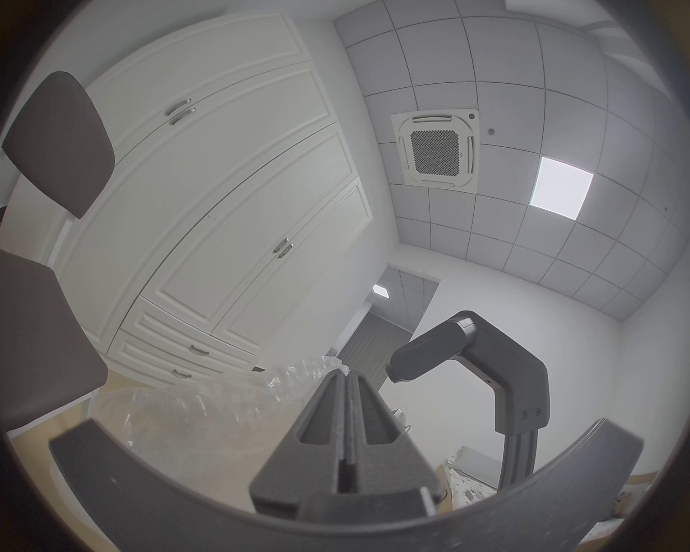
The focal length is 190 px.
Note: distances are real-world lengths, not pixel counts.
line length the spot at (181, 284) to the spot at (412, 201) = 2.60 meters
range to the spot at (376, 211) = 2.38 meters
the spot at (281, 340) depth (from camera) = 1.87 meters
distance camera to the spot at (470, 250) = 2.32 meters
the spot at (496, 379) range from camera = 0.15 meters
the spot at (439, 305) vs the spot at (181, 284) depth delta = 1.69 meters
